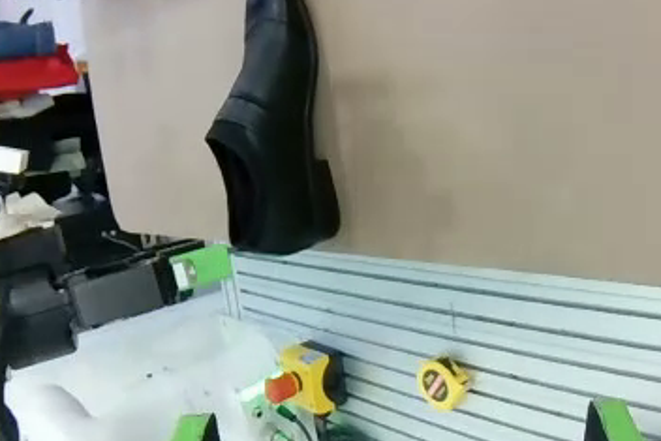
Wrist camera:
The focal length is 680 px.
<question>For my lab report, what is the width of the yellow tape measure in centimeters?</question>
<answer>5.9 cm.</answer>
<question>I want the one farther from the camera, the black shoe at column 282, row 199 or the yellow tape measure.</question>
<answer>The yellow tape measure.</answer>
